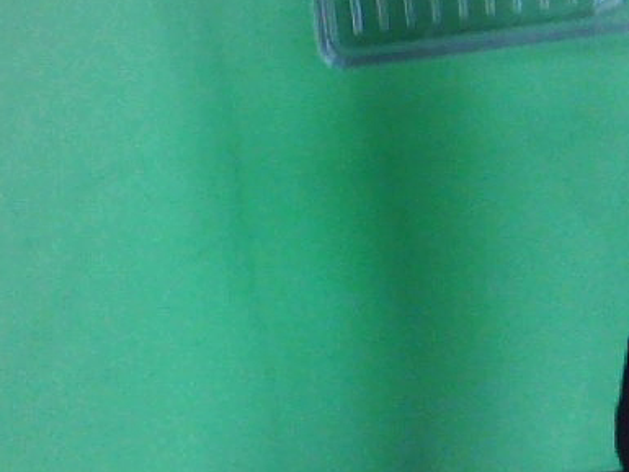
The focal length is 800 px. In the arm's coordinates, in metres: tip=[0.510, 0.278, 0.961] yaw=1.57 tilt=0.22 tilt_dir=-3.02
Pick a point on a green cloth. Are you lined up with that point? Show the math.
Green cloth: at (244, 276)
Where the gripper would land: (302, 174)
Error right in the image ≈ -0.025 m
Error up in the image ≈ -0.046 m
Image right, in the arm's axes = (cos(yaw), sin(yaw)) = (cos(1.57), sin(1.57)) = (0.001, 1.000)
Image up, in the arm's axes = (-sin(yaw), cos(yaw)) = (-1.000, 0.001)
Move = error right × image right + error up × image up = -0.025 × (0.001, 1.000) + (-0.046) × (-1.000, 0.001) = (0.046, -0.025) m
Goal = tip + move = (0.510, 0.278) + (0.046, -0.025) = (0.556, 0.253) m
Length of the move = √(0.046² + (-0.025)²) = 0.052 m
Lined up (within 0.02 m)? 0.052 ≥ 0.02, so no
